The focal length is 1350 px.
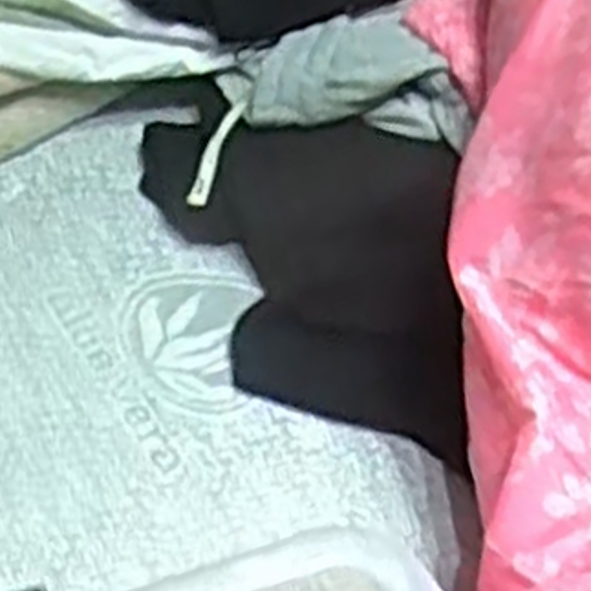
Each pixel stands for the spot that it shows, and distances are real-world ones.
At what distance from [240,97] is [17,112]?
188mm

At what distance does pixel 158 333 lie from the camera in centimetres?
106.4

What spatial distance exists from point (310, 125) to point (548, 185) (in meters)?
0.29

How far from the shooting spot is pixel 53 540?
94.6cm

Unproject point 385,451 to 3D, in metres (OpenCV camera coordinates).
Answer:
(0.067, 0.117, 1.016)

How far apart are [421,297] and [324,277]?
8.4 centimetres

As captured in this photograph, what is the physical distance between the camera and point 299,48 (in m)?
1.10

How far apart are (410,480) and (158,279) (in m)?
0.26

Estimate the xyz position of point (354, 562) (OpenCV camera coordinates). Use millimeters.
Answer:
(26, 121, 612)

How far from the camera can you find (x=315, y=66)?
1093mm

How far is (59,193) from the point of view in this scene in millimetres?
1133

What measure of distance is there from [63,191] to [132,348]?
0.17 m

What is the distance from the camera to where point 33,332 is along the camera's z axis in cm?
105.0

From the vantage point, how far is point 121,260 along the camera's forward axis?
3.594ft

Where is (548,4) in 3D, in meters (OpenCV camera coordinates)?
(0.176, -0.204, 0.958)

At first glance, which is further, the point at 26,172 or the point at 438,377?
the point at 26,172

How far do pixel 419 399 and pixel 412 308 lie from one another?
76 millimetres

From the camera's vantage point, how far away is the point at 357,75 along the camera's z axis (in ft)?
3.60

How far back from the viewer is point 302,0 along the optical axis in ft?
3.87
